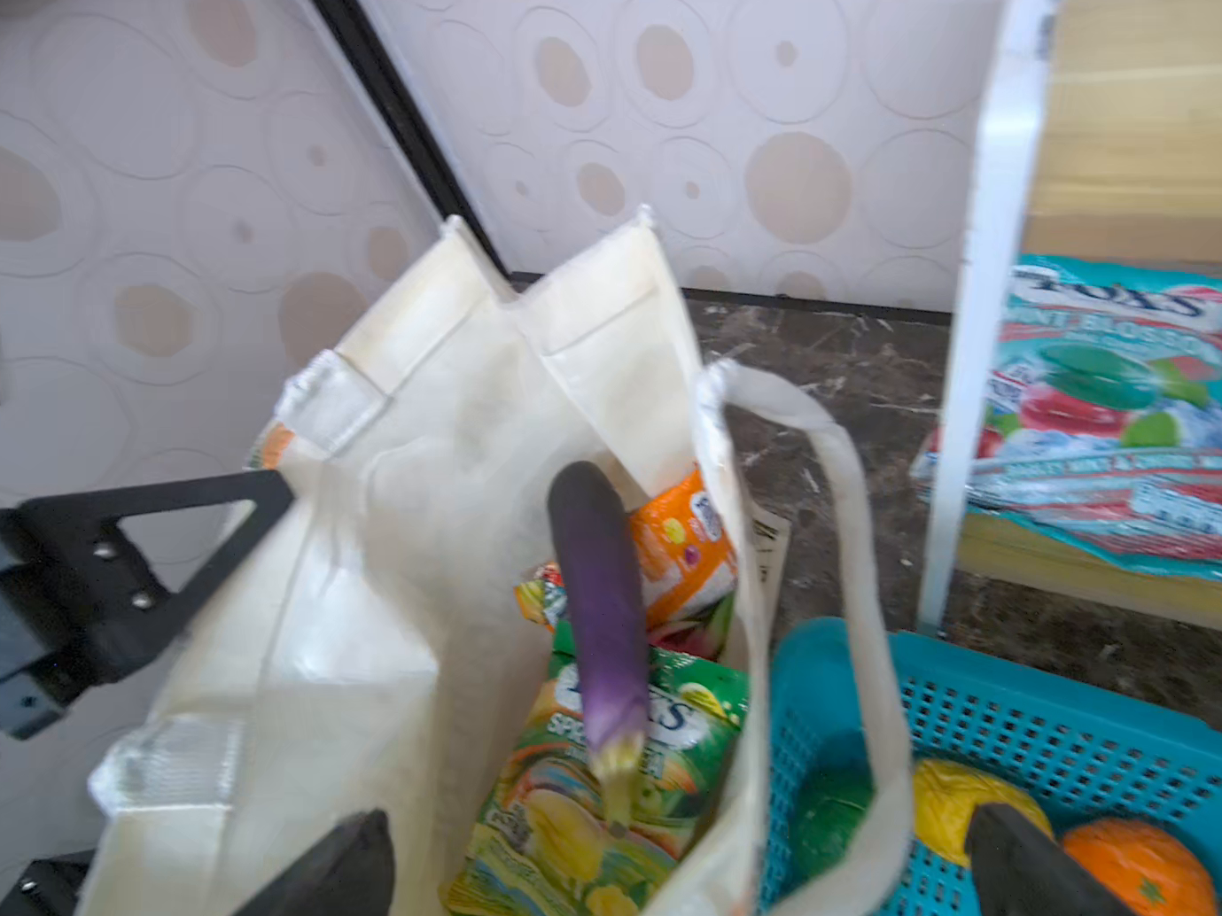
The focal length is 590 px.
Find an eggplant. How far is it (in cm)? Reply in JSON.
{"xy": [584, 508], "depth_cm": 36.2}
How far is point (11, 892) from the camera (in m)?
0.503
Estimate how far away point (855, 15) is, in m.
0.442
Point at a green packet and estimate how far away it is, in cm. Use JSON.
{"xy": [554, 884], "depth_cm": 29.5}
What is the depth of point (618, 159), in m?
0.621
